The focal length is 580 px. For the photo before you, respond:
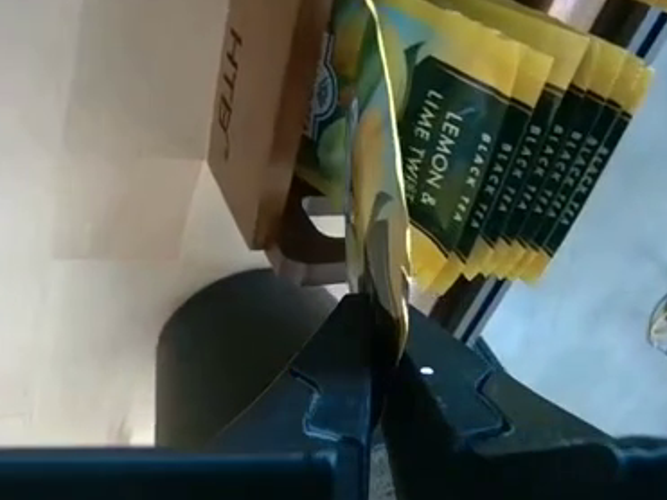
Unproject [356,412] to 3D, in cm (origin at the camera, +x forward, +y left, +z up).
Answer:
(6.5, -0.3, -1.8)

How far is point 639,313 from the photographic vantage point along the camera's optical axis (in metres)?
2.44

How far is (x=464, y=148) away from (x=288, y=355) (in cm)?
9.3

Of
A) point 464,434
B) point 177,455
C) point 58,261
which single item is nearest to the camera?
point 177,455

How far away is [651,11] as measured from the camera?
0.695 feet

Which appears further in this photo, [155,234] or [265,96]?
[155,234]

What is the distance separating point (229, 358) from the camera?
0.647ft

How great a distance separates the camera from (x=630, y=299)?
2341mm

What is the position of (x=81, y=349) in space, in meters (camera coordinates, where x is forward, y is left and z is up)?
(0.229, 0.098, -0.039)

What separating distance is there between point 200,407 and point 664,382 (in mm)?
3412

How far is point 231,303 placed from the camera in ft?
0.72

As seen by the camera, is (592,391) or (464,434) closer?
(464,434)

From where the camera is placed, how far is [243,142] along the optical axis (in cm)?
14.7

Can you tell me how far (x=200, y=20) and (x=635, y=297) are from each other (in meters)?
2.52

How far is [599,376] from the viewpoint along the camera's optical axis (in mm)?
2684

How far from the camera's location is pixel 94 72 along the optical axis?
16.5 centimetres

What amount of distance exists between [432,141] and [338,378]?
3.08 inches

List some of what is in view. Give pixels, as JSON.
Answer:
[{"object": "yellow tea sachet", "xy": [376, 231]}]
